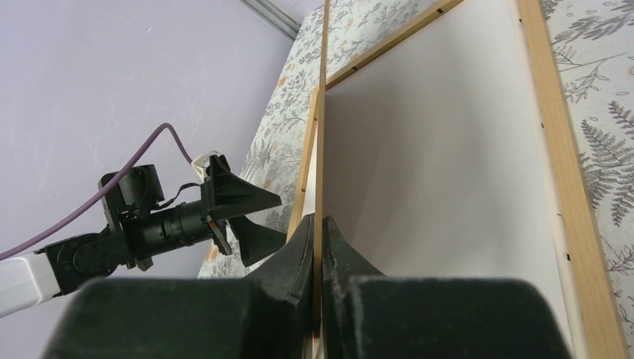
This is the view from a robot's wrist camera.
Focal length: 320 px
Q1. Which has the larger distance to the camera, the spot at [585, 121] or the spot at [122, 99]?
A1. The spot at [122, 99].

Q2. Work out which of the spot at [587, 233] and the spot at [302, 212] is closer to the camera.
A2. The spot at [587, 233].

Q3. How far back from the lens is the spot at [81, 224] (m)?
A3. Around 0.605 m.

